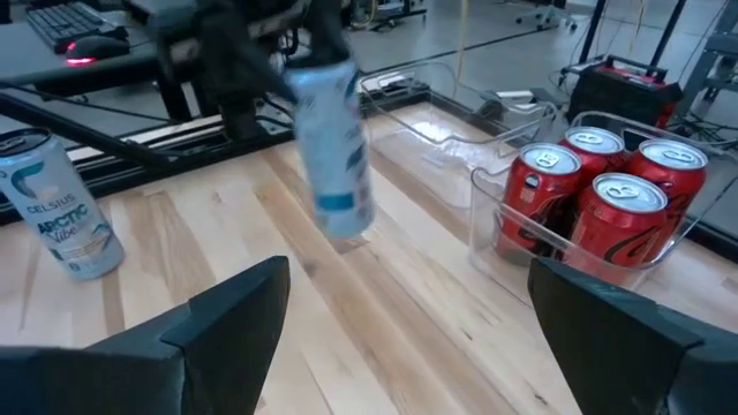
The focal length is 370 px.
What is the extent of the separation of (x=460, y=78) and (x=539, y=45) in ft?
4.484

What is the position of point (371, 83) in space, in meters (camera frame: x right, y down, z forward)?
(-0.010, -0.269, 0.797)

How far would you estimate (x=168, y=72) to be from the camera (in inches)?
10.86

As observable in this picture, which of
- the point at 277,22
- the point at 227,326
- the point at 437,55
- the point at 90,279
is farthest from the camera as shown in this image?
the point at 437,55

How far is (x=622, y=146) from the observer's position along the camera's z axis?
14.30 inches

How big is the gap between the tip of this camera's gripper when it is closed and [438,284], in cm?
30.0

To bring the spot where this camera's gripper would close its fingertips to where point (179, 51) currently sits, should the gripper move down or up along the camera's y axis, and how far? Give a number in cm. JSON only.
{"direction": "up", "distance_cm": 13.4}

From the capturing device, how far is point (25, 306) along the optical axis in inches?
15.05

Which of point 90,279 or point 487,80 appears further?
point 487,80

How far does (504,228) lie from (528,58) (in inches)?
148.06

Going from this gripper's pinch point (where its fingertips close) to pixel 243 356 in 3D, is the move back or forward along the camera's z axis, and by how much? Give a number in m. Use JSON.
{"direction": "back", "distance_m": 0.031}

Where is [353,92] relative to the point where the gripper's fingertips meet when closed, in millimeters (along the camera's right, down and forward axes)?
(-29, -109, 181)

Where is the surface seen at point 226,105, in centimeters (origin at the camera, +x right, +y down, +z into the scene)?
(-23.6, -16.4, 58.5)

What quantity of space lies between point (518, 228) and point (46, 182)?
44.8 cm

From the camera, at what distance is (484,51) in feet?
12.421

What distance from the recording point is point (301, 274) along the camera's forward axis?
41.0 centimetres

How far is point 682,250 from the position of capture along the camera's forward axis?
0.426 m

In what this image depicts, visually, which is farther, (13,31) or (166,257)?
(13,31)

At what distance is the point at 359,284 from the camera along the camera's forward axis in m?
0.400

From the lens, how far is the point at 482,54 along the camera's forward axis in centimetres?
368.9

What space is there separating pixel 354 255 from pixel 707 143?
2.772m

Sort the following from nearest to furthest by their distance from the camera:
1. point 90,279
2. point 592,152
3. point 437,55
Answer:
point 592,152, point 90,279, point 437,55

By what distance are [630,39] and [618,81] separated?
5.475ft

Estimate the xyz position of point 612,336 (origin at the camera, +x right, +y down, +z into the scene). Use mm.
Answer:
(47, 25, 74)

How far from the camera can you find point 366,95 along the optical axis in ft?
2.444

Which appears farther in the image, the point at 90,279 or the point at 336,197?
the point at 90,279

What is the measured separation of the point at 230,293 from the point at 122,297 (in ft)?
1.301
